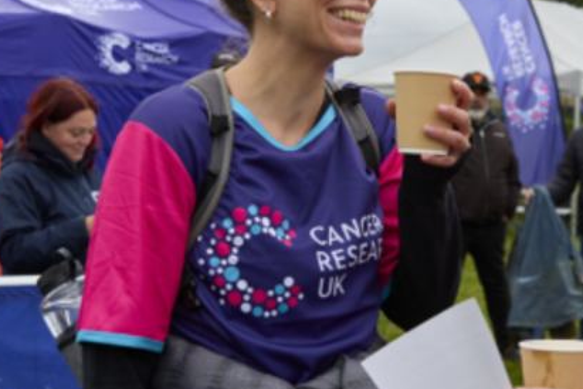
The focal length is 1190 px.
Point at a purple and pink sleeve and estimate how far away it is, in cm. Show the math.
Position in the image: (138, 243)
Endpoints: (121, 345), (155, 132)
Size in the image = √((155 − 121)² + (345 − 132)²) = 216 px
True size ≈ 23.6 cm
Distance = focal length × true size ÷ size in the image = 1190 × 23.6 ÷ 216 = 130.0 cm
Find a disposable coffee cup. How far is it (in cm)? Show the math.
Position in the image: (422, 110)
Endpoints: (414, 154), (427, 73)
Size in the image = √((427 − 414)² + (154 − 73)²) = 82 px
True size ≈ 9.6 cm
Distance = focal length × true size ÷ size in the image = 1190 × 9.6 ÷ 82 = 139.3 cm
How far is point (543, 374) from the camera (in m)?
1.121
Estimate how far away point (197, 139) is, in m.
1.352
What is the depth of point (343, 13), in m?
1.462
